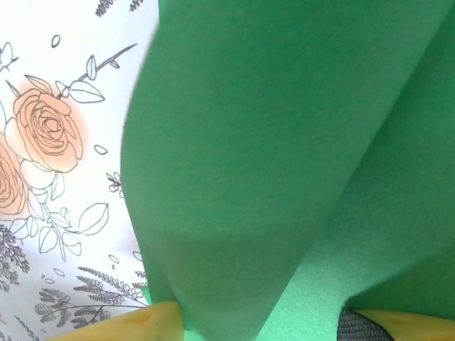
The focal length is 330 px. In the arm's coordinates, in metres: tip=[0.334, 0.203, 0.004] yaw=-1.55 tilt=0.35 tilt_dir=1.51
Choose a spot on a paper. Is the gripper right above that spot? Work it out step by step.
Paper: at (72, 272)
Where the gripper would land: (274, 310)
Error right in the picture ≈ -0.083 m
Error up in the picture ≈ -0.008 m, ignoring height (the point only appears above the landing spot because of the viewpoint)
Picture right, in the arm's axes = (cos(yaw), sin(yaw)) = (cos(-1.55), sin(-1.55)) = (0.021, -1.000)
Picture up, in the arm's axes = (-sin(yaw), cos(yaw)) = (1.000, 0.021)
Move = error right × picture right + error up × picture up = -0.083 × (0.021, -1.000) + (-0.008) × (1.000, 0.021) = (-0.010, 0.083) m
New position = tip + move = (0.334, 0.203) + (-0.010, 0.083) = (0.324, 0.286) m
Length of the move = √((-0.010)² + 0.083²) = 0.084 m
Lined up (within 0.02 m)? 0.084 ≥ 0.02, so no
